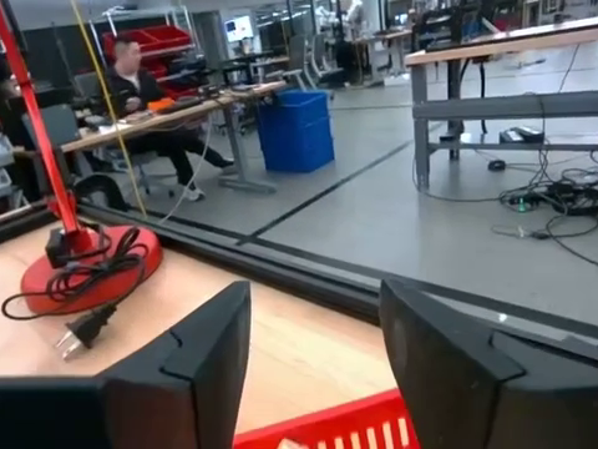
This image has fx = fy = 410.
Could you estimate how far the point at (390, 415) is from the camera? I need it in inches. About 6.6 inches.
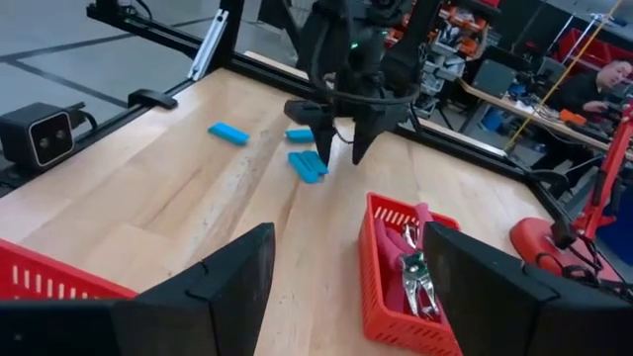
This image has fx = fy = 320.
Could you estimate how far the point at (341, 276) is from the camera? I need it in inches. About 12.6 inches.
